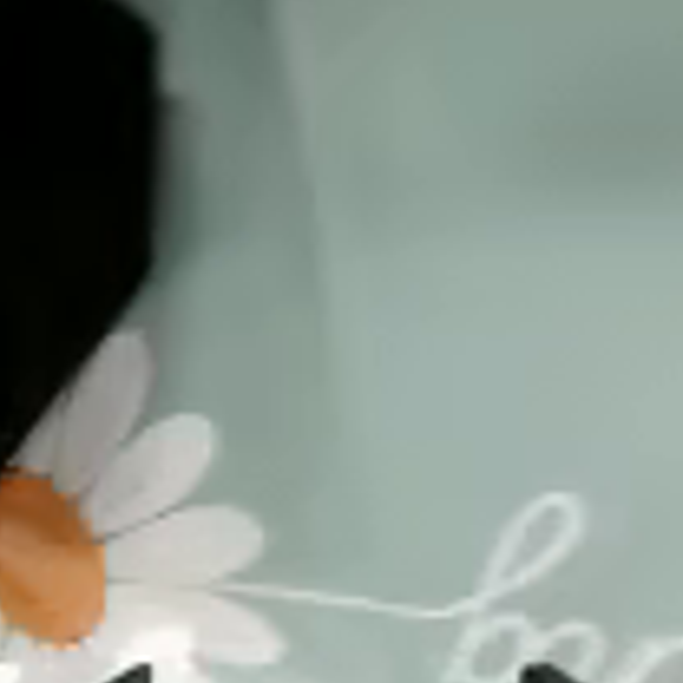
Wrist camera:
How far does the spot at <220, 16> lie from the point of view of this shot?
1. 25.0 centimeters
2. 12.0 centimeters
1
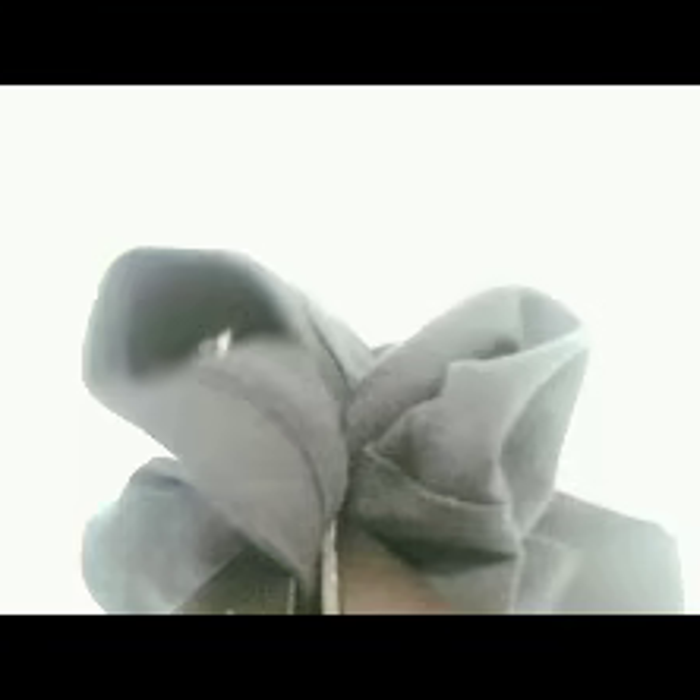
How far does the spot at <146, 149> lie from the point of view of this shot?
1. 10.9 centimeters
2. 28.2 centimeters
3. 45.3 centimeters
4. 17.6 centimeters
3
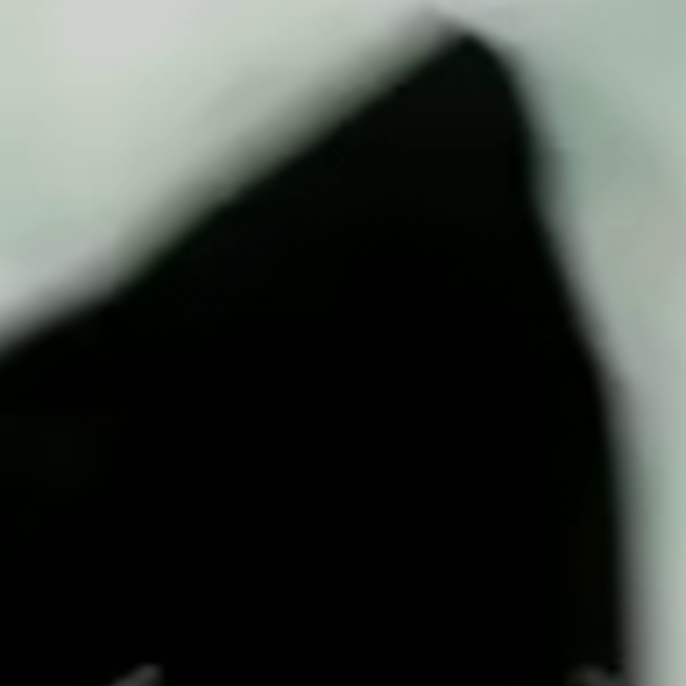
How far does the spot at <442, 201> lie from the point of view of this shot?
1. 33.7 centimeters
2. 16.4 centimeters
1
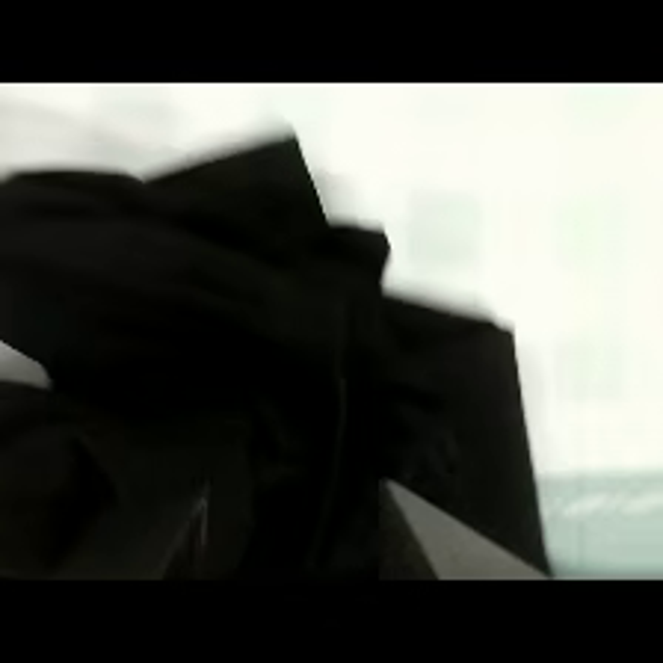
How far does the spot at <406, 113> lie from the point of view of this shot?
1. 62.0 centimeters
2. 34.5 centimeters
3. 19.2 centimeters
2
